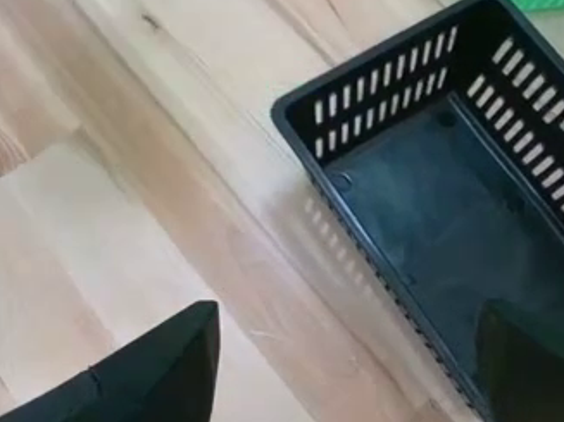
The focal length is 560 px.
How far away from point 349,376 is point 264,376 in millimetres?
35

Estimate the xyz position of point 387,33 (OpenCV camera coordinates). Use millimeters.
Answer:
(54, -91, 286)

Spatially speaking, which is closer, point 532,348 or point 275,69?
point 532,348

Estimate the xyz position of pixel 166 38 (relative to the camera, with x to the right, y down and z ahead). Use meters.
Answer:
(-0.057, -0.086, 0.282)

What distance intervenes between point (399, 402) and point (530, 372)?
151mm

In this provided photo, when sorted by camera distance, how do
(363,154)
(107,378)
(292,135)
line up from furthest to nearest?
(363,154), (292,135), (107,378)

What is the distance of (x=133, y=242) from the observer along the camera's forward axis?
0.807 ft

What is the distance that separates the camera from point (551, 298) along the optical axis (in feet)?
0.778

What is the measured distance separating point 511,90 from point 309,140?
3.63 inches

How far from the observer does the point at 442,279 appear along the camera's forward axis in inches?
9.47

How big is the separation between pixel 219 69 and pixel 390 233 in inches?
4.54

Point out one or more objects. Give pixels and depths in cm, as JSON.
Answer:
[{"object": "black basket", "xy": [511, 235], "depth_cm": 24.7}]

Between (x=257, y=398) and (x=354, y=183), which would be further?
(x=354, y=183)

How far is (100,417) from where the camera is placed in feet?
0.202

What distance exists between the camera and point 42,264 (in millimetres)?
242

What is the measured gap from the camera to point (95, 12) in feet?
0.939

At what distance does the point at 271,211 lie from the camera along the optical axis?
252 mm

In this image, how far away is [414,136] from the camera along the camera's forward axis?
264 mm
